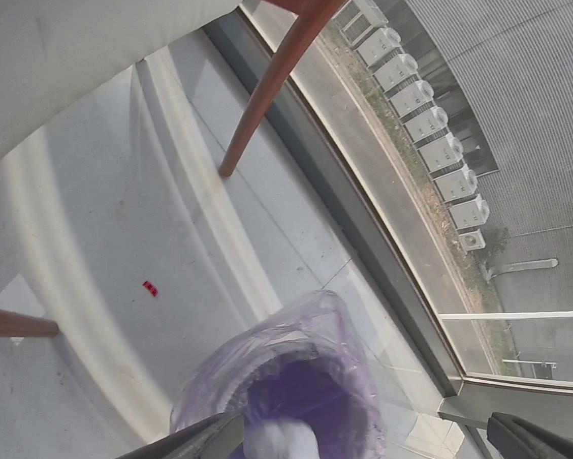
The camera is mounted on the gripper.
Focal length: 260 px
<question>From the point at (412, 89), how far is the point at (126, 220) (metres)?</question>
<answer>The point at (412, 89) and the point at (126, 220) are 0.631 metres apart.</answer>
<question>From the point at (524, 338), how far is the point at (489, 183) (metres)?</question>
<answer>The point at (524, 338) and the point at (489, 183) are 0.463 metres apart.</answer>
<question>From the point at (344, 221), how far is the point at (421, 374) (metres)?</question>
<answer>The point at (344, 221) and the point at (421, 374) are 0.587 metres apart.</answer>
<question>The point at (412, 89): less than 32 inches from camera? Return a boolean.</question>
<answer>True</answer>
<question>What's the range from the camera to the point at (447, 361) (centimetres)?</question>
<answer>Along the camera's viewing axis, the point at (447, 361) is 70.9 centimetres out.</answer>
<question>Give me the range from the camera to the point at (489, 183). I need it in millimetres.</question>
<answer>The estimated depth of the point at (489, 183) from the camera is 476 millimetres.</answer>
